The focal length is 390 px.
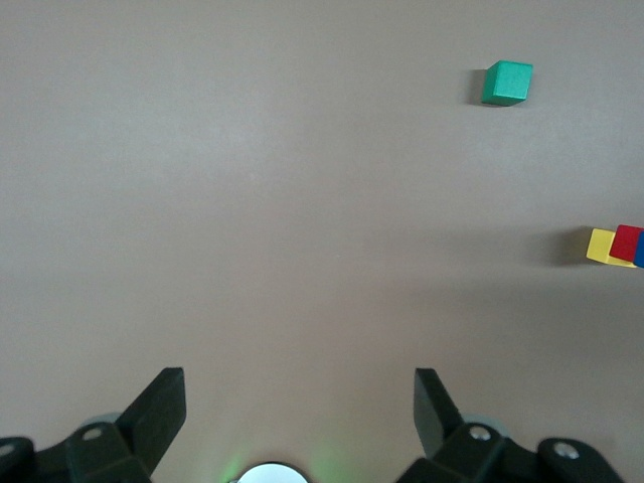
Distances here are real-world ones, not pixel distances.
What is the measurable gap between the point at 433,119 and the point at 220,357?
0.54 metres

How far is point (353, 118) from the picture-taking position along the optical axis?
616 mm

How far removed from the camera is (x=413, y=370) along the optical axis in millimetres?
688

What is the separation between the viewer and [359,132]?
2.032 ft

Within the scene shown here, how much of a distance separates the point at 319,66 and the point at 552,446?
1.989 feet

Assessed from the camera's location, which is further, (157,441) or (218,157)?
(218,157)

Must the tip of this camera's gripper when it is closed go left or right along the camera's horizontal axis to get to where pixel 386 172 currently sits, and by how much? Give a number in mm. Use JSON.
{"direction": "right", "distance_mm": 110}

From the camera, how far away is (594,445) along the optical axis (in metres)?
0.70

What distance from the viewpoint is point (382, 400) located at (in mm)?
700

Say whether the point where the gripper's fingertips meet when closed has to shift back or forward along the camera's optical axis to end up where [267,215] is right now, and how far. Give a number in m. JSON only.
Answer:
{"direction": "forward", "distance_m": 0.483}

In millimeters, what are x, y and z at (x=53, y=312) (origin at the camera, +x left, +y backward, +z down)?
(482, -687, 118)

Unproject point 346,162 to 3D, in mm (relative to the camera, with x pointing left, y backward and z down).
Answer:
(-35, -628, -134)

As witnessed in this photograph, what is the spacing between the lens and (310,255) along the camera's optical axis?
656mm

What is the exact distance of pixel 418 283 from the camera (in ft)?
2.17

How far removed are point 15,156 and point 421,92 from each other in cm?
66.9

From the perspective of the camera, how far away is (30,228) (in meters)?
0.66

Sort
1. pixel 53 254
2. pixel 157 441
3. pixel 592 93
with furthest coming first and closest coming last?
1. pixel 53 254
2. pixel 592 93
3. pixel 157 441

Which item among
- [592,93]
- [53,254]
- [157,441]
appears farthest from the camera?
[53,254]

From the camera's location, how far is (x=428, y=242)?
0.65 metres

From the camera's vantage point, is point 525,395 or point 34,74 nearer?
point 34,74

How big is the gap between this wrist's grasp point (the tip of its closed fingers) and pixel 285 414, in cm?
60.1

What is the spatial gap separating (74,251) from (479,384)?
74.5 cm

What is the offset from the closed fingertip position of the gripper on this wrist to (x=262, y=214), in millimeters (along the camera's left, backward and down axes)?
(94, -483, -114)

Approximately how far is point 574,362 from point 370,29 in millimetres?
654

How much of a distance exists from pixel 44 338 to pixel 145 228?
28.4cm

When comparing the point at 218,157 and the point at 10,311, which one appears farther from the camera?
the point at 10,311

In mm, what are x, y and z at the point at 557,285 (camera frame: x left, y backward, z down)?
(-394, -655, 67)
